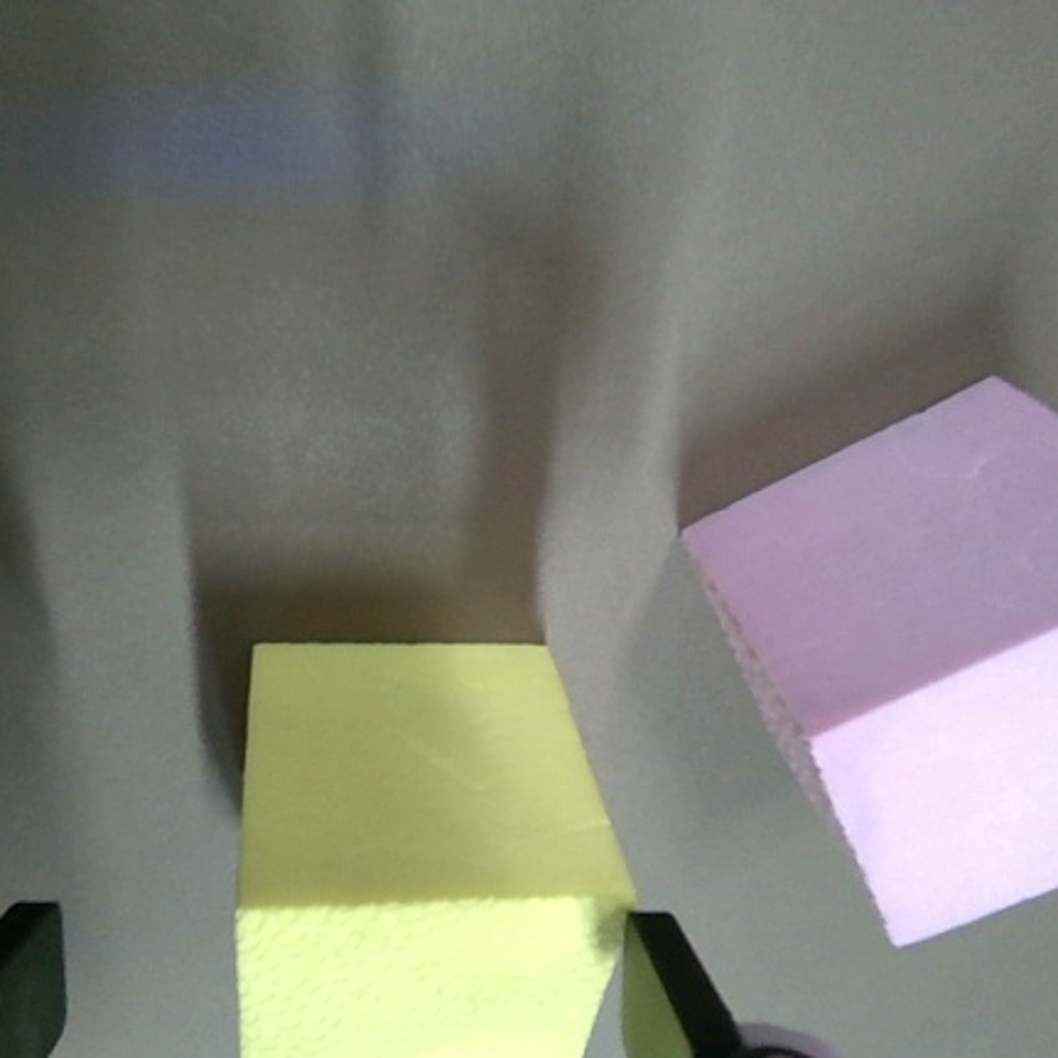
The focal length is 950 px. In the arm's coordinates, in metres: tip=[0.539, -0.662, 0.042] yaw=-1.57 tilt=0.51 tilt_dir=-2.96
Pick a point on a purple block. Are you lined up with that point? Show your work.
Purple block: at (951, 600)
Where the gripper would land: (345, 959)
Gap right in the image ≈ 0.092 m
Gap up in the image ≈ 0.064 m
Image right, in the arm's axes = (cos(yaw), sin(yaw)) = (cos(-1.57), sin(-1.57)) = (0.001, -1.000)
Image up, in the arm's axes = (-sin(yaw), cos(yaw)) = (1.000, 0.001)
Move = gap right × image right + gap up × image up = 0.092 × (0.001, -1.000) + 0.064 × (1.000, 0.001) = (0.064, -0.092) m
Target = tip + move = (0.539, -0.662) + (0.064, -0.092) = (0.603, -0.754) m
Distance to move = √(0.064² + (-0.092)²) = 0.112 m
Lined up (within 0.02 m)? 0.112 ≥ 0.02, so no
